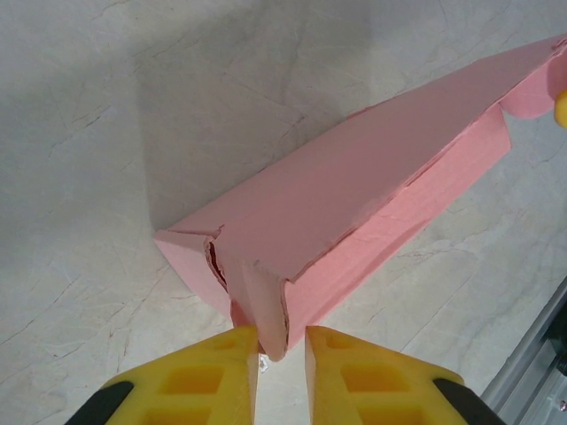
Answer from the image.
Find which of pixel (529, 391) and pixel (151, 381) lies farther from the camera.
Pixel (529, 391).
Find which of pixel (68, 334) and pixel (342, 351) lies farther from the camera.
Pixel (68, 334).
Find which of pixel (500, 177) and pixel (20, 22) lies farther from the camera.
Pixel (500, 177).
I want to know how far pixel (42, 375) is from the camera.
0.162 metres.
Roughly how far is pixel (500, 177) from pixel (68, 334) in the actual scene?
0.362 metres.
